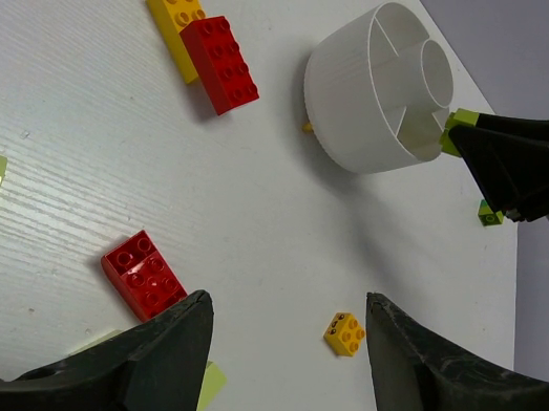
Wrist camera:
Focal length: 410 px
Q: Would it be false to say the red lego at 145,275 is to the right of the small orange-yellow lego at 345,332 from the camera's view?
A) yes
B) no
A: A
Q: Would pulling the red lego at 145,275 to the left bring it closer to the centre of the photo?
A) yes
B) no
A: B
